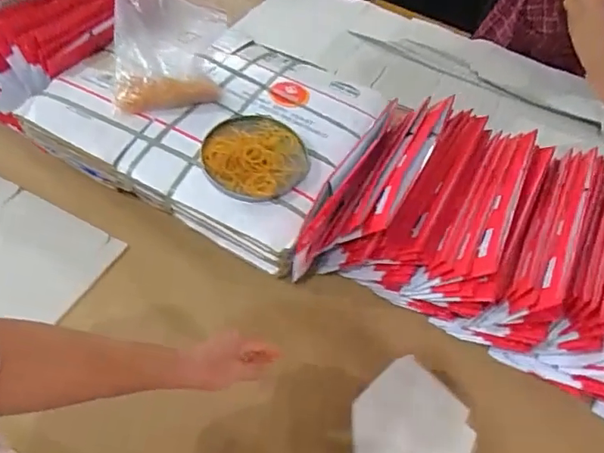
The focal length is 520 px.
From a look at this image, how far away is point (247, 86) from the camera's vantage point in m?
0.95

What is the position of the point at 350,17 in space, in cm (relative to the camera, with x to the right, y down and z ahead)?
(11.9, -50.7, 127.3)

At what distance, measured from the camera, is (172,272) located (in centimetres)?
82.2

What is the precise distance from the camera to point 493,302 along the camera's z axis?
696mm

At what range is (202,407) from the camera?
2.259 feet

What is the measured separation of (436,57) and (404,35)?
9.4cm

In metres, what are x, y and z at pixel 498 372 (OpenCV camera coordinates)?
(0.319, 0.237, 0.851)

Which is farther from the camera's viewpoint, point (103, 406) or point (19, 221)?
point (19, 221)

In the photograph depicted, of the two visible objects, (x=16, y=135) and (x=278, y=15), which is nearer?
(x=16, y=135)

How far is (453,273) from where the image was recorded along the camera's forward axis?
0.71m

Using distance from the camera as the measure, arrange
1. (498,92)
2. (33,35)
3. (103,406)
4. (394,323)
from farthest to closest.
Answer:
(498,92)
(33,35)
(394,323)
(103,406)

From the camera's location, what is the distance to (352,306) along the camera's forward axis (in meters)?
0.83

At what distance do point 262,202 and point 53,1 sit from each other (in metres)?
0.56

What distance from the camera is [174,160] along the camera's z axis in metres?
0.82

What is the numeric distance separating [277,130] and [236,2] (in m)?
0.69

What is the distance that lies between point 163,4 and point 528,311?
0.75 meters

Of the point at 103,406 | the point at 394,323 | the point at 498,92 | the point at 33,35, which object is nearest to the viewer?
the point at 103,406

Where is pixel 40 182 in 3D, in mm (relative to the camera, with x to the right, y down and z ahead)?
(-436, -72, 873)

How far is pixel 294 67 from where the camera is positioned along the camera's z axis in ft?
3.30

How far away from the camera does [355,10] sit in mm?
1304

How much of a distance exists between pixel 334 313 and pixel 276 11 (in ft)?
2.77

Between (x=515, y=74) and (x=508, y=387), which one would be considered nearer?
(x=508, y=387)

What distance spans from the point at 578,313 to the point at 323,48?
0.87 m
